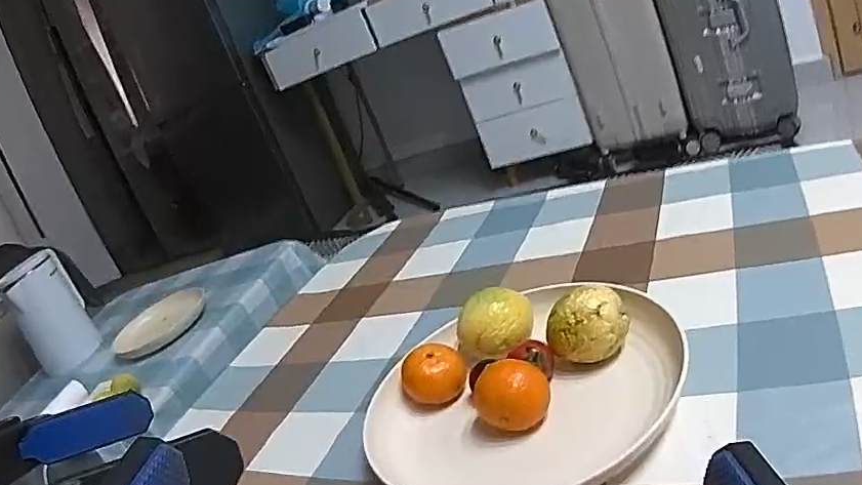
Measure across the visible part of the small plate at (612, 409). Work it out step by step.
Actual size ≈ 18.8 cm
Edge pixels: (373, 470), (687, 358)
Size in the image = √((687 − 373)² + (470 − 358)²) = 333 px
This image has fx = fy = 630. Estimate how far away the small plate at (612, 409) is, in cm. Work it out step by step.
Distance = focal length × actual size ÷ size in the image = 630 × 18.8 ÷ 333 = 35.6 cm
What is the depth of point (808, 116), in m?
1.78
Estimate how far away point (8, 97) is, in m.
2.61
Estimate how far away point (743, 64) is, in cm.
159.6
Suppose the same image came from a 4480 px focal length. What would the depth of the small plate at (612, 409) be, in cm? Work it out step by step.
Distance = focal length × actual size ÷ size in the image = 4480 × 18.8 ÷ 333 = 252.9 cm
